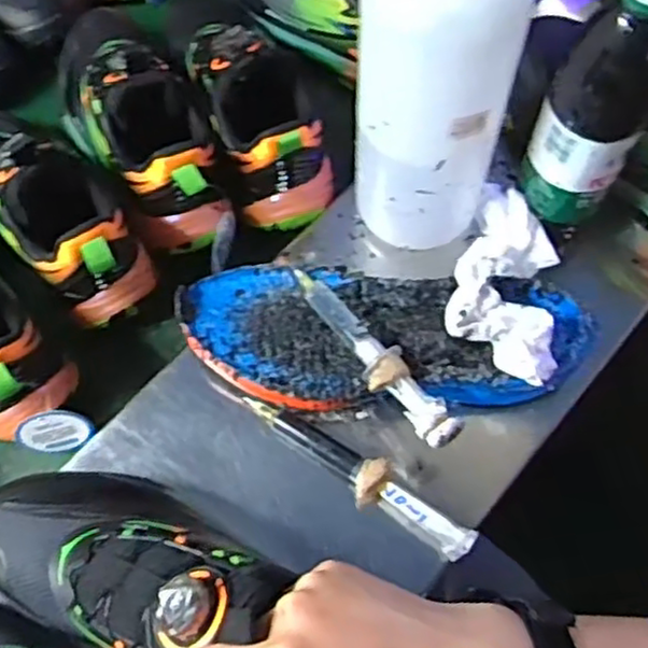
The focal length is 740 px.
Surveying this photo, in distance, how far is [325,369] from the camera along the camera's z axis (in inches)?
20.34

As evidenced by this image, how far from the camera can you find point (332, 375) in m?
0.515

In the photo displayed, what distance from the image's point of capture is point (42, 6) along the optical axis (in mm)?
670

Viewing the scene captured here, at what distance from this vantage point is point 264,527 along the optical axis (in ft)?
1.596

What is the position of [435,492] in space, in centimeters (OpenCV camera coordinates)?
(8.1, 12.3, 53.6)

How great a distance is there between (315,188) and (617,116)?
0.228 m

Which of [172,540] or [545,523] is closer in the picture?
[172,540]

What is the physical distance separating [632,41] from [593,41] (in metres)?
0.021

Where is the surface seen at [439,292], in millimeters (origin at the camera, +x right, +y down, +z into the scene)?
(80, -21, 514)

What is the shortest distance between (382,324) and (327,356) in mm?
44

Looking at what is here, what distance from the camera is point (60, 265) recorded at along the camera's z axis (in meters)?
0.493

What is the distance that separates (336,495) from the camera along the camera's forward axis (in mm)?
496

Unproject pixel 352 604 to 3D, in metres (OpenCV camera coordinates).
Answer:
(0.013, 0.126, 0.330)

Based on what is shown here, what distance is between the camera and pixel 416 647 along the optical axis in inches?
12.66

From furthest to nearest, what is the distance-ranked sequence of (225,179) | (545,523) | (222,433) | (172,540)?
1. (545,523)
2. (225,179)
3. (222,433)
4. (172,540)

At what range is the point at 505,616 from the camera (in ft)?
1.143

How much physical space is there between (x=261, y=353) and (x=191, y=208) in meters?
0.123

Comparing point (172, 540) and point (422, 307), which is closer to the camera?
point (172, 540)

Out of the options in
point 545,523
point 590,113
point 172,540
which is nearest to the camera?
point 172,540

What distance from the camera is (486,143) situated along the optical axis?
0.450 metres

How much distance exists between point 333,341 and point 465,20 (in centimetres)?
22.4

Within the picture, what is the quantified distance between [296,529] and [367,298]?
0.544ft

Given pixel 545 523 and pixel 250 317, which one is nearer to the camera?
pixel 250 317
